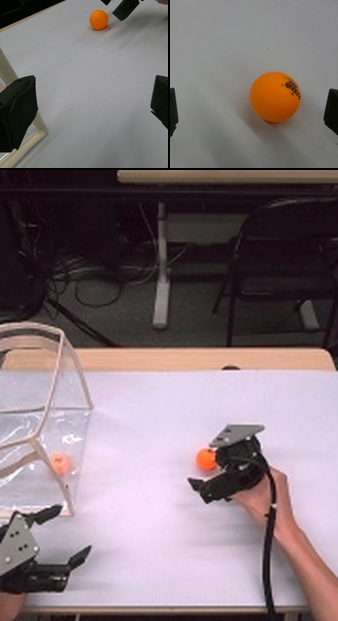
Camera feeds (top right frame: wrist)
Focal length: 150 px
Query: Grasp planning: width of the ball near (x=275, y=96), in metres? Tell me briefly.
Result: Roughly 0.037 m.
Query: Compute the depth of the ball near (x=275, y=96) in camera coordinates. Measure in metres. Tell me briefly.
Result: 0.105 m, roughly.
